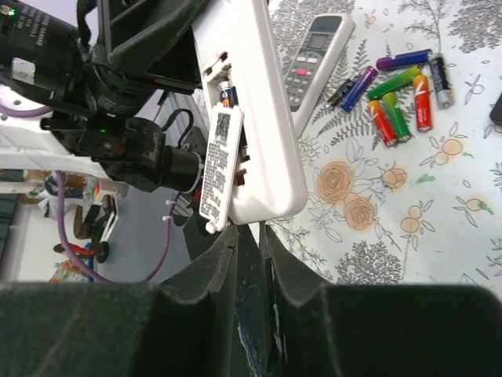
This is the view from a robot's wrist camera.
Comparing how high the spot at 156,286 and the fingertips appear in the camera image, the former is lower.
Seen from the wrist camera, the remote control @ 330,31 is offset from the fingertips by 0.08 m right.
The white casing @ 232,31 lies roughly 0.09 m from the fingertips.
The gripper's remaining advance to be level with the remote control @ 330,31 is 0.24 m.
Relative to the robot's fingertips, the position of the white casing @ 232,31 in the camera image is higher.
